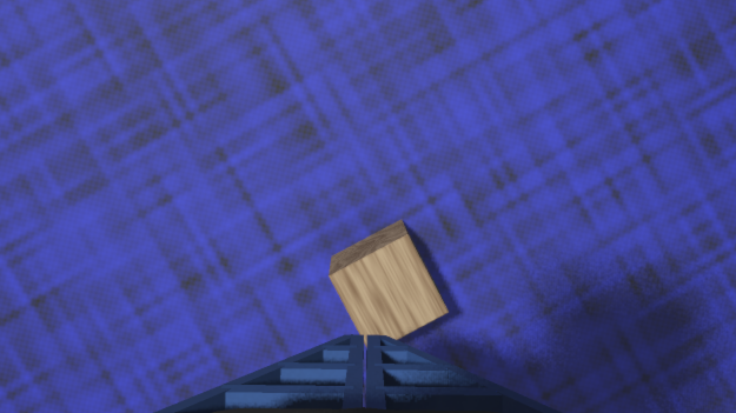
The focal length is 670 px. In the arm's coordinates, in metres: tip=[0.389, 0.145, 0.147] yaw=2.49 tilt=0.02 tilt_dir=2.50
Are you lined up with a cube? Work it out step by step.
Cube: pixel (386, 284)
Where the gripper would land: (361, 272)
Gap right in the picture ~ 0.009 m
Gap up in the picture ~ -0.003 m
Picture right, in the arm's axes = (cos(yaw), sin(yaw)) = (cos(2.49), sin(2.49)) = (-0.795, 0.606)
Picture up, in the arm's axes = (-sin(yaw), cos(yaw)) = (-0.606, -0.795)
Move = gap right * picture right + gap up * picture up = 0.009 * (-0.795, 0.606) + (-0.003) * (-0.606, -0.795) = (-0.005, 0.008) m
New position = tip + move = (0.389, 0.145) + (-0.005, 0.008) = (0.384, 0.153) m
Distance to move = sqrt((-0.005)**2 + 0.008**2) = 0.009 m
Lined up (within 0.02 m)? 0.009 < 0.02, so yes
